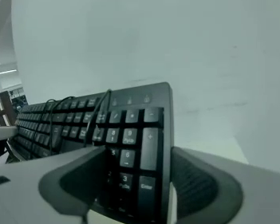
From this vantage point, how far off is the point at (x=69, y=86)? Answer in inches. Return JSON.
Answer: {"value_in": 22.5}
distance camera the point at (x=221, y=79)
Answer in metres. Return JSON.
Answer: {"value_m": 0.359}
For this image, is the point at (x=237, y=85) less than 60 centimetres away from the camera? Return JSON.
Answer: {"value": true}
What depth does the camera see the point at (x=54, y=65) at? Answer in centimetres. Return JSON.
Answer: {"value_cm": 54.8}
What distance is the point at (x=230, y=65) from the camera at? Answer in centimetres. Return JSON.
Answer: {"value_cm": 32.9}
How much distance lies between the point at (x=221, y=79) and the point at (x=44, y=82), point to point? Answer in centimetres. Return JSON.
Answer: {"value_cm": 93.3}
